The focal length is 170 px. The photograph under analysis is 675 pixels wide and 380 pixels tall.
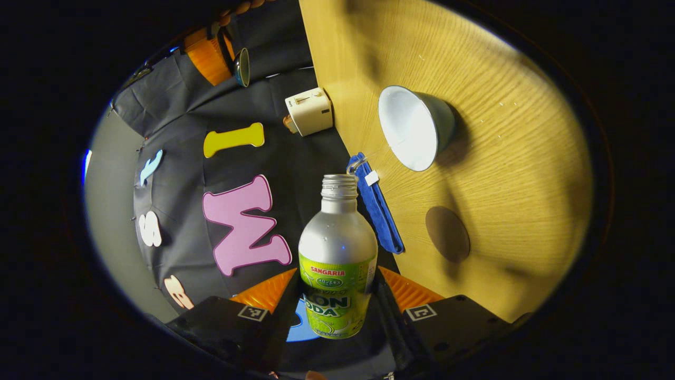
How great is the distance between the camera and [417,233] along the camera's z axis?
0.942ft

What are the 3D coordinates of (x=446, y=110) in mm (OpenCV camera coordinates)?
(80, -72, 96)

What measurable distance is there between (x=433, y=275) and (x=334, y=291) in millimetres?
274

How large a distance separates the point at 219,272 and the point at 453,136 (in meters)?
0.73

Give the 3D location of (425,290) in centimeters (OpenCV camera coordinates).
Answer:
(5.6, 7.3, 8.4)

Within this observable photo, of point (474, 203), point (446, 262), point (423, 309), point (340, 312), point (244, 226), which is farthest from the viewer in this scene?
point (244, 226)

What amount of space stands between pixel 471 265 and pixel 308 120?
66.9 centimetres

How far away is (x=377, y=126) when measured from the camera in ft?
0.91

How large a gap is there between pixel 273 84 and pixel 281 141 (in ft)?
1.46

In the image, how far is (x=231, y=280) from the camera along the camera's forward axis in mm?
431

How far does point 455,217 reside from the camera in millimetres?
160

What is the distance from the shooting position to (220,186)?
1.784 feet

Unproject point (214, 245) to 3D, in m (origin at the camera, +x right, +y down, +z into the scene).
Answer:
(-0.459, 0.213, 0.466)

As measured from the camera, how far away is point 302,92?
2.279ft

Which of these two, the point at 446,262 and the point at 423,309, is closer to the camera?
the point at 423,309

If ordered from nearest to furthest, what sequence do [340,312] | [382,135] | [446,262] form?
1. [340,312]
2. [446,262]
3. [382,135]

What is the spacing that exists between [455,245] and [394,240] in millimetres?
245

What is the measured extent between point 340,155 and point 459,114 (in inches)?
22.47

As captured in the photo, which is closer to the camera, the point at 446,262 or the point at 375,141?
the point at 446,262

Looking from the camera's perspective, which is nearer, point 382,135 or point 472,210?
point 472,210

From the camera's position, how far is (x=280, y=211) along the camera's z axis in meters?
0.55

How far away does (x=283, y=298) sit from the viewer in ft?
0.28

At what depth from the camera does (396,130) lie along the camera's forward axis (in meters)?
0.14
